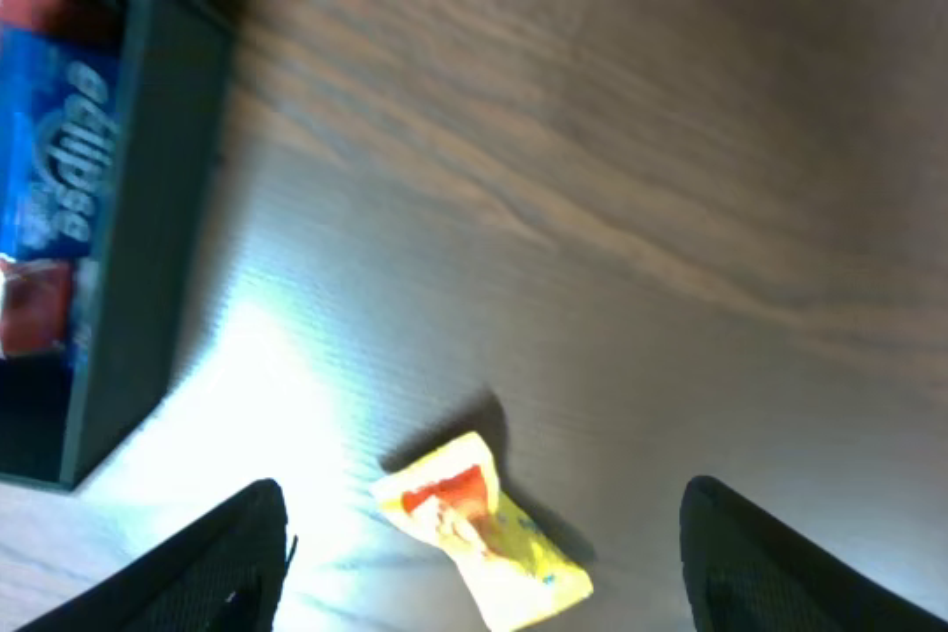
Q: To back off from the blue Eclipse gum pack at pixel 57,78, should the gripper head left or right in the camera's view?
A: right
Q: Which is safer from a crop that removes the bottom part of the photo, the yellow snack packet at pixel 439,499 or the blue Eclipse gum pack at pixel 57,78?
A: the blue Eclipse gum pack
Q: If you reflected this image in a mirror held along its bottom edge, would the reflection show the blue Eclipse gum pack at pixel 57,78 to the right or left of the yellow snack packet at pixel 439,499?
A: left
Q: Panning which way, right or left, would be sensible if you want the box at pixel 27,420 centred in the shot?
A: left
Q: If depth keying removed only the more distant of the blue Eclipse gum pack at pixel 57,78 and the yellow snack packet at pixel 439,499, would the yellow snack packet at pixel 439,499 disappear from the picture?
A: yes
